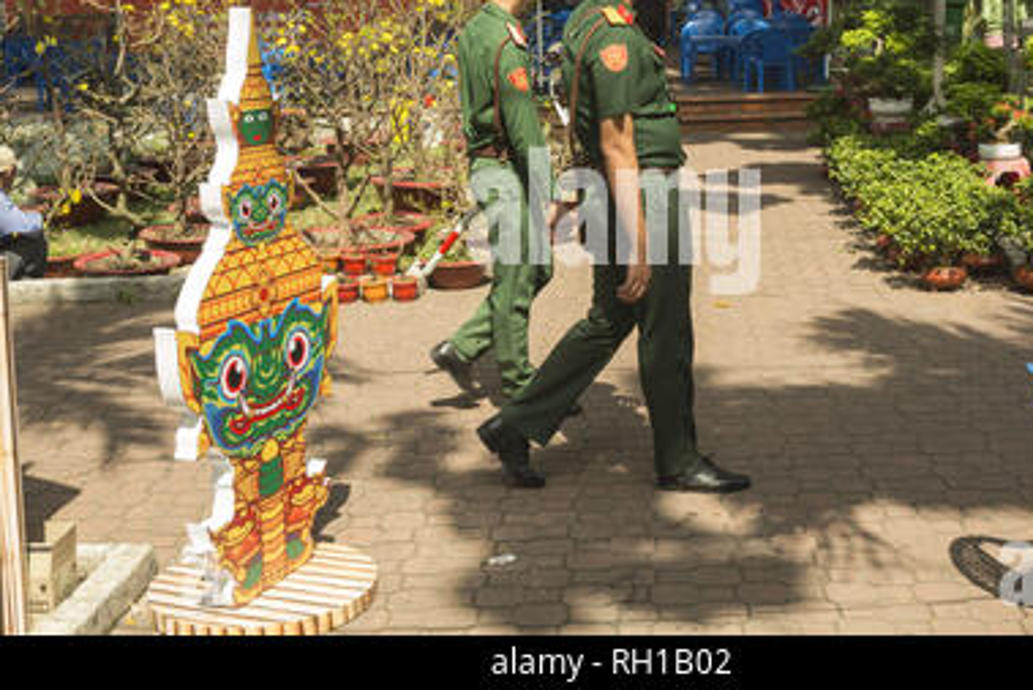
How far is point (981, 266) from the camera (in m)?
8.859
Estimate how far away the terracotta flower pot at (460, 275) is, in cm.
898.4
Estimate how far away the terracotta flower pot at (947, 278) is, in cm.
862.5
